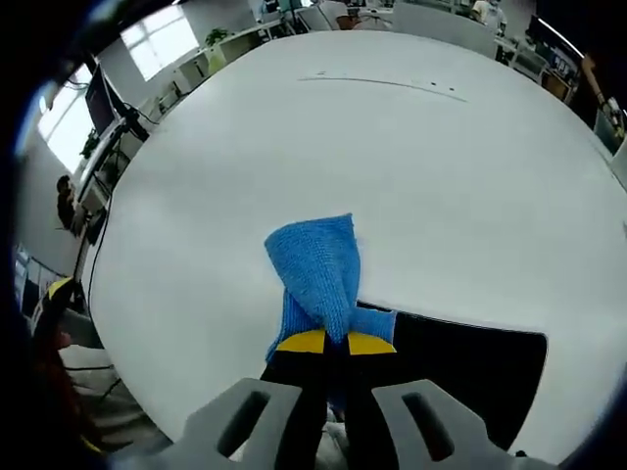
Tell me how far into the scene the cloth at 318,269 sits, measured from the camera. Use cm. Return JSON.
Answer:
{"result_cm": 11.3}
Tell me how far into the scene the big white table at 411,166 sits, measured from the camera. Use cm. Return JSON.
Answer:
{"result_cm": 18.4}
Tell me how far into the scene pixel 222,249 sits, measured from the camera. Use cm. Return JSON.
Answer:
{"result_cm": 18.0}
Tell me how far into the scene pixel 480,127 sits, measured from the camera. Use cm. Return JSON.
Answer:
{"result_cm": 19.8}
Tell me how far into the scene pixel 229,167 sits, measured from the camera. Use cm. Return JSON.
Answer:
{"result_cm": 22.5}
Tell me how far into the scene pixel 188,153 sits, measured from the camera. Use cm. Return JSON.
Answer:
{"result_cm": 27.0}
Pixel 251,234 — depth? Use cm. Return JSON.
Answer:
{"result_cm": 18.1}
